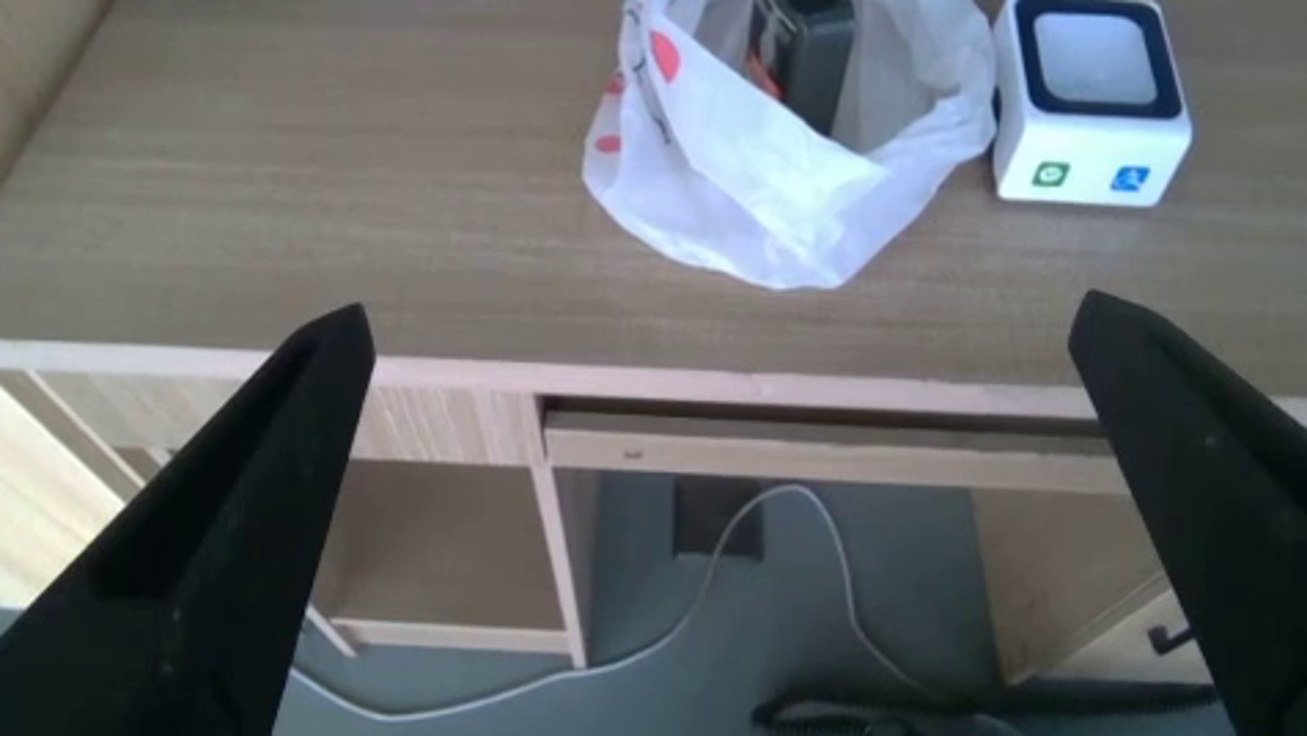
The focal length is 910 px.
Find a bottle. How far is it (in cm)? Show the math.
Pixel: (803, 12)
Edge pixels: (752, 10), (853, 22)
Size in pixels = √((853 − 752)² + (22 − 10)²) = 102 px
Physical size ≈ 5.7 cm
Depth = focal length × physical size / size in pixels = 910 × 5.7 / 102 = 50.9 cm
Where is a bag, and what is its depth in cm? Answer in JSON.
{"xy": [772, 204], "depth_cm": 43.6}
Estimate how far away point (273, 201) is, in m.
0.518
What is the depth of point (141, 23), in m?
0.607
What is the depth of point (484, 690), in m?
1.056
